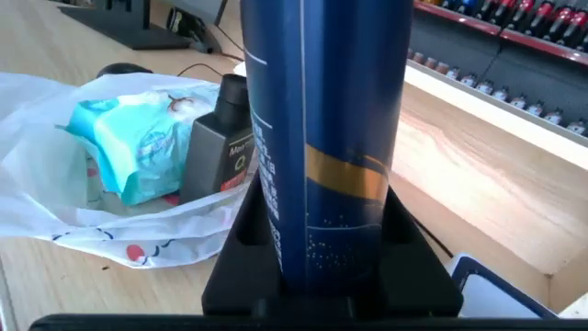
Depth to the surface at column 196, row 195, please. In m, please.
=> ~0.267 m
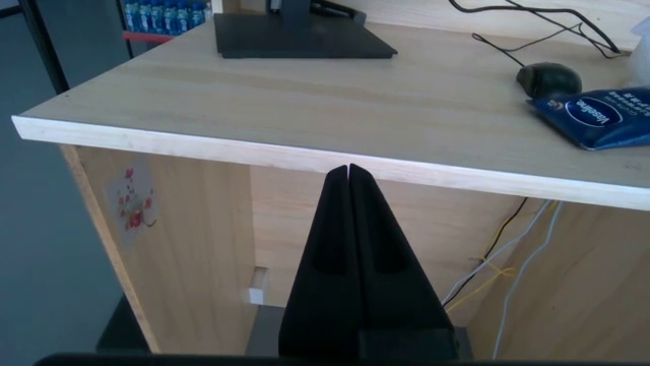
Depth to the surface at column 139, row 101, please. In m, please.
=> ~0.270 m
